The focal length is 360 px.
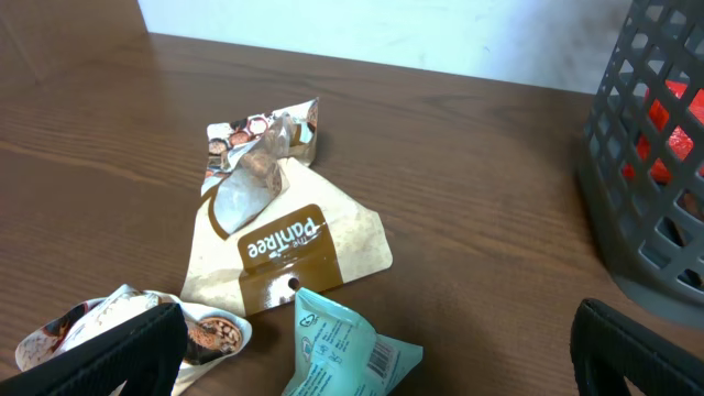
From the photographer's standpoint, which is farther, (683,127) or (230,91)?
(230,91)

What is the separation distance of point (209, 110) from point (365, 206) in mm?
256

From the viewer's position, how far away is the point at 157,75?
1.702 feet

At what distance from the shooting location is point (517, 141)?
42.2cm

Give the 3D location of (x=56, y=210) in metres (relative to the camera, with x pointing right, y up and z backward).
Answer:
(-0.266, -0.011, -0.316)

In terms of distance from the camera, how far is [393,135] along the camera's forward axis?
42.1cm

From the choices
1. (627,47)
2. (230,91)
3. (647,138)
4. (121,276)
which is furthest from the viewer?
(230,91)

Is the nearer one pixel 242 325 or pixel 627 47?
pixel 242 325

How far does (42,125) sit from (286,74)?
307 millimetres

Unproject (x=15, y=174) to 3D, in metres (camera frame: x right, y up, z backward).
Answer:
(-0.335, 0.024, -0.351)

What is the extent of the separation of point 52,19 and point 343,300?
573 millimetres

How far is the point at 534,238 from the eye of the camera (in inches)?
12.18

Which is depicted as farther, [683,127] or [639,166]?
[639,166]

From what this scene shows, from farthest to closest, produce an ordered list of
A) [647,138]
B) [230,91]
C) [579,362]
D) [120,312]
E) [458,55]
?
[458,55], [230,91], [647,138], [120,312], [579,362]

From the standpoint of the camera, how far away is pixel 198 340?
19.3cm

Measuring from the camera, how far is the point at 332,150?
395 mm

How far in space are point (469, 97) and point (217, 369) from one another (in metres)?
0.45

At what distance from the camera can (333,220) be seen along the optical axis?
26.3 centimetres

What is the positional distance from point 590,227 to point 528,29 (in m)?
0.31

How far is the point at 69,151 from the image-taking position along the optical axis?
380mm

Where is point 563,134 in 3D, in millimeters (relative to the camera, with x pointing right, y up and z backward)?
(257, 78, -435)

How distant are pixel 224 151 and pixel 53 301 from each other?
190 millimetres

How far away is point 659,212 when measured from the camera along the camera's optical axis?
22.2 cm
